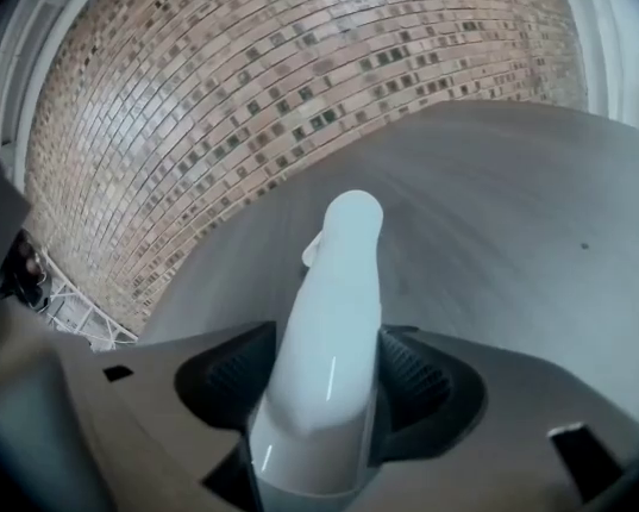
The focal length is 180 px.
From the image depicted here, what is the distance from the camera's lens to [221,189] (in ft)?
2.35

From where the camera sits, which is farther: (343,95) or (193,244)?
(193,244)

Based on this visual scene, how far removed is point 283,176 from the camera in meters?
0.71

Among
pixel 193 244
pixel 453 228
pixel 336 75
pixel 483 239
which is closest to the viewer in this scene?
pixel 483 239

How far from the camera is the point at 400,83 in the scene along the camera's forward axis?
1.579 feet

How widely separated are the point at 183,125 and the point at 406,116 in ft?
2.88

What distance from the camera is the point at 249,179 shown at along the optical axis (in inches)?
27.59

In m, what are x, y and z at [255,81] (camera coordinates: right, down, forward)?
(-0.245, -0.626, 0.459)

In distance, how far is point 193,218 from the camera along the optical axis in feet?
2.58

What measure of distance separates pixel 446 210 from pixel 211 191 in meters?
0.87

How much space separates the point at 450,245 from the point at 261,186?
76.1cm

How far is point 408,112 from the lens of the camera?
0.56 meters

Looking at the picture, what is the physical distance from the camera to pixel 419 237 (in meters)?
0.15

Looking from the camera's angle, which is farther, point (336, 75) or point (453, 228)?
point (336, 75)

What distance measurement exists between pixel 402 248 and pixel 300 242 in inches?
5.80

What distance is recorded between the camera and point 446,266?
4.54 inches

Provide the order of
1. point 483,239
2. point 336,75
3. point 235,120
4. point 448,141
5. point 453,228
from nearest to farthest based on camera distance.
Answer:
point 483,239, point 453,228, point 448,141, point 336,75, point 235,120

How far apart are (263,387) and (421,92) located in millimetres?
960

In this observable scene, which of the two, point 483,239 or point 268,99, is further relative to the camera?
point 268,99

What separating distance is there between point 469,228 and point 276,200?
1.536 feet

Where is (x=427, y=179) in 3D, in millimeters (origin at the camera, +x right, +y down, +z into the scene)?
(139, -96, 194)

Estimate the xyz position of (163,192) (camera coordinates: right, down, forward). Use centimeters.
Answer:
(-76.3, -28.8, 68.2)

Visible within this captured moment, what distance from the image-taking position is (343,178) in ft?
1.14
